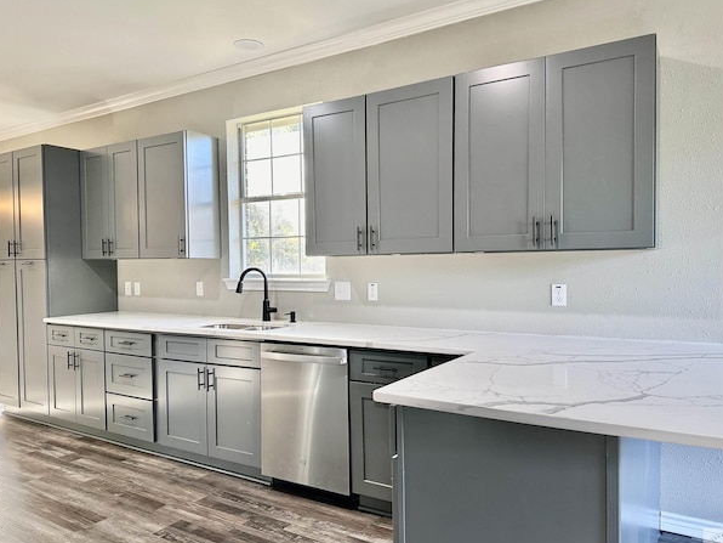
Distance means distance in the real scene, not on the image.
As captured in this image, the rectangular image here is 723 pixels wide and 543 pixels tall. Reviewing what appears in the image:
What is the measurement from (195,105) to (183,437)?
2.54m

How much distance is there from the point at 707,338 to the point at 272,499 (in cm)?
235

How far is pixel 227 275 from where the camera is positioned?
4070 mm

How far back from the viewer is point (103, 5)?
2.98 meters

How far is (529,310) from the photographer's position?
113 inches

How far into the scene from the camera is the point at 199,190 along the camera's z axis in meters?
3.94

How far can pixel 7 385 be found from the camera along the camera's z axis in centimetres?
470

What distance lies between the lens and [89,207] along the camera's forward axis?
4.50 m

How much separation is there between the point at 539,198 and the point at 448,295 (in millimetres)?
865

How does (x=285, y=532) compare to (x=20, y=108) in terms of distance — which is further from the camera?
(x=20, y=108)

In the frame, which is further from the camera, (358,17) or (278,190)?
(278,190)

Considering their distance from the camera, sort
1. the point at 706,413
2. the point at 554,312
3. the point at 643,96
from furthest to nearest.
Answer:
the point at 554,312 > the point at 643,96 > the point at 706,413

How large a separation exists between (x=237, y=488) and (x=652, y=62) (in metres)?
3.01

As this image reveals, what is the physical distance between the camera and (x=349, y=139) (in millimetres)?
3000

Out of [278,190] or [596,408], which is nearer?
[596,408]

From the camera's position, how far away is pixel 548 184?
245cm

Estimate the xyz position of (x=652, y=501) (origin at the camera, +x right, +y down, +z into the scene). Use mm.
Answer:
(1197, 944, 2182)

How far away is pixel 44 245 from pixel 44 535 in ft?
8.29

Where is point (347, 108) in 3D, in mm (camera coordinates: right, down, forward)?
(-78, -911, 2998)

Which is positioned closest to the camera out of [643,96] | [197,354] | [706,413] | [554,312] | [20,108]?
[706,413]

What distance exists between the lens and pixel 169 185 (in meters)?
3.93

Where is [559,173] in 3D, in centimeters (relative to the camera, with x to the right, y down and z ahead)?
(90, -45, 242)

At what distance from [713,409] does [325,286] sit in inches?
99.0
